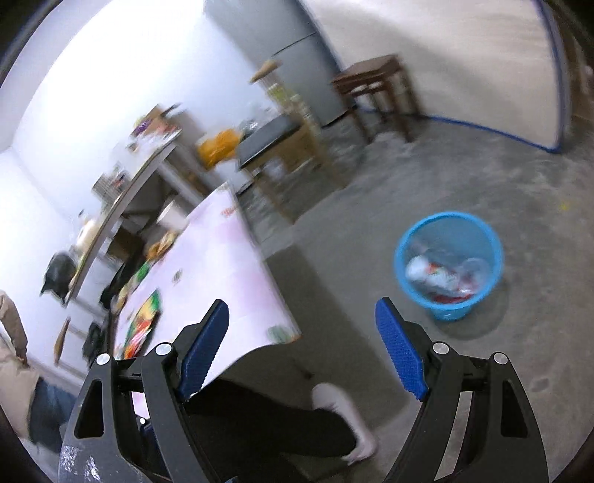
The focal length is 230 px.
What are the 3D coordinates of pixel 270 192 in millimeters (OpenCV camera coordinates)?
(-146, -243, 1027)

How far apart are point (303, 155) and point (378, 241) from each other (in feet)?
2.91

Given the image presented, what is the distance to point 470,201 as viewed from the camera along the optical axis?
681mm

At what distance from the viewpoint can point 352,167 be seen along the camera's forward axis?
3.813 feet

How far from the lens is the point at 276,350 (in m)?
0.81

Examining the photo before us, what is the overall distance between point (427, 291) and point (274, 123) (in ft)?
3.41

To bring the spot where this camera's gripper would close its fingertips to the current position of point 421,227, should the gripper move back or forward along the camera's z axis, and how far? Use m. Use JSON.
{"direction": "forward", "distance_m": 0.397}

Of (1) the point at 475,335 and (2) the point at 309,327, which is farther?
(2) the point at 309,327

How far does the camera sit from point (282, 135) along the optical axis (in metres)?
0.89

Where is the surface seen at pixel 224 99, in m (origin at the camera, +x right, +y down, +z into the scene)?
(-0.707, -1.316, 1.672)

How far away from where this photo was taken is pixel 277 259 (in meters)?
1.09

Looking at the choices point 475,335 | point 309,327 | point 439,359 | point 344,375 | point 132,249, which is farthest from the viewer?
point 132,249

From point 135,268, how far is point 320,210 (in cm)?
119.8

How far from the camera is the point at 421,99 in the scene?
0.96m

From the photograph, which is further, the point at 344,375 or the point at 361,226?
the point at 361,226

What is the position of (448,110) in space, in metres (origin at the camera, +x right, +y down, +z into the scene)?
(0.780, -0.719, 0.876)

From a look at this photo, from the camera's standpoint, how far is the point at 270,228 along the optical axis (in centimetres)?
126.0

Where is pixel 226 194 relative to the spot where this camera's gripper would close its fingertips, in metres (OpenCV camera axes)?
(-0.228, -0.189, 0.515)

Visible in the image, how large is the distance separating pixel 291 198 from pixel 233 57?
1524mm

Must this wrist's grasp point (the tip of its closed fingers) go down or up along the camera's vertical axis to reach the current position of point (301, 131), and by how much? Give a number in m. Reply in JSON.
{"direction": "up", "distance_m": 0.504}

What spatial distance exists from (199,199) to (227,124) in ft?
4.24

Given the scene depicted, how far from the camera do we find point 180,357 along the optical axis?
2.72 inches

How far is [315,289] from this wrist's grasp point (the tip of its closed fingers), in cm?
75.8

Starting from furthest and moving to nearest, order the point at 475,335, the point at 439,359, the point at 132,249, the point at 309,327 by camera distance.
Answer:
the point at 132,249 → the point at 309,327 → the point at 475,335 → the point at 439,359

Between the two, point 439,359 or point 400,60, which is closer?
point 439,359

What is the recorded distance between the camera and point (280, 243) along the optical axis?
114.1cm

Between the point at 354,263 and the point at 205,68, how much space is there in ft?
6.67
